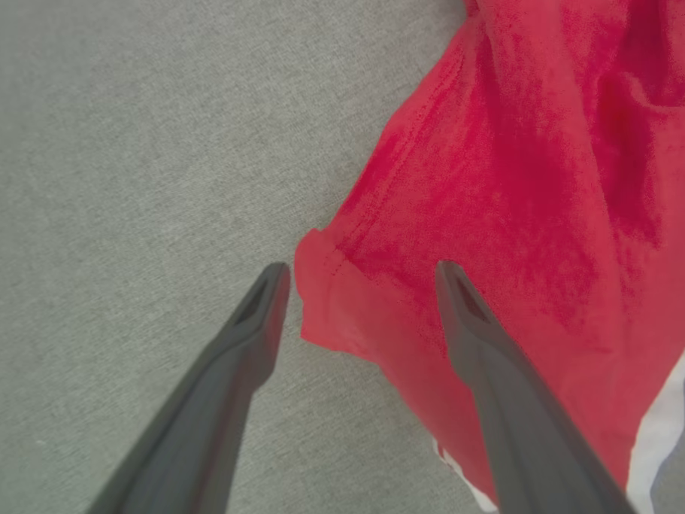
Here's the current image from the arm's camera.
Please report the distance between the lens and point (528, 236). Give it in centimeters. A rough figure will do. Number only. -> 15
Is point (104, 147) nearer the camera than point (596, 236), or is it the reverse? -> point (596, 236)
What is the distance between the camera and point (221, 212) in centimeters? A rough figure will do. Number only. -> 19
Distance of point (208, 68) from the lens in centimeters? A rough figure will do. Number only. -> 20
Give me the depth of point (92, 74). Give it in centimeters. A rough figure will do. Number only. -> 21
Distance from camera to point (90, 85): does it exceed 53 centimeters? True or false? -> false
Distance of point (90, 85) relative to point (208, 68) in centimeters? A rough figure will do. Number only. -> 7
